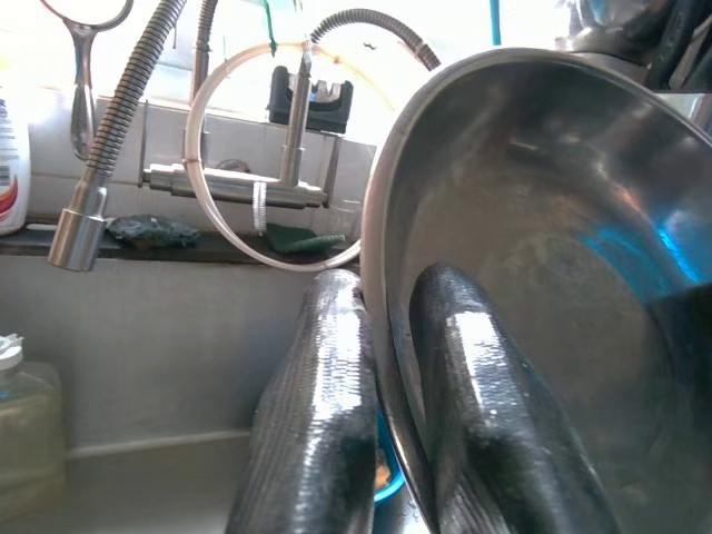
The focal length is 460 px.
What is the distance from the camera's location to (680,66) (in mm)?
417

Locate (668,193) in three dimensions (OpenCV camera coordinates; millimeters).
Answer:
(131, -31, 186)

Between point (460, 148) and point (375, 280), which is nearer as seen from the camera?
point (375, 280)

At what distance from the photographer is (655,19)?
0.42m

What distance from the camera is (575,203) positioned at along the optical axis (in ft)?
0.61

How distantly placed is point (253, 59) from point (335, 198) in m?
0.17

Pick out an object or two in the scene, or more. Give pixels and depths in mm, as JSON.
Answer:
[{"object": "steel bowl", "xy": [533, 277], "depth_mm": 164}]

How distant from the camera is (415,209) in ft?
0.45

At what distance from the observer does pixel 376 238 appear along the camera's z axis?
0.311 feet

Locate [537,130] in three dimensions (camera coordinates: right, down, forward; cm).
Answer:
(7.0, -5.3, 17.2)

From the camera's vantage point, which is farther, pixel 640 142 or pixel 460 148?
pixel 640 142

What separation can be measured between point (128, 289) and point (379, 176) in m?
0.39

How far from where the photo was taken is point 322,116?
50.2 centimetres

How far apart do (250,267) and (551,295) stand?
13.60 inches

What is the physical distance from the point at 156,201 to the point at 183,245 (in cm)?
5.2

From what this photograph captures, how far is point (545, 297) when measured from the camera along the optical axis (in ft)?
0.54

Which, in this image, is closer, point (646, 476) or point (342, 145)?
point (646, 476)

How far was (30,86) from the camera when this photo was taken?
39.4 cm
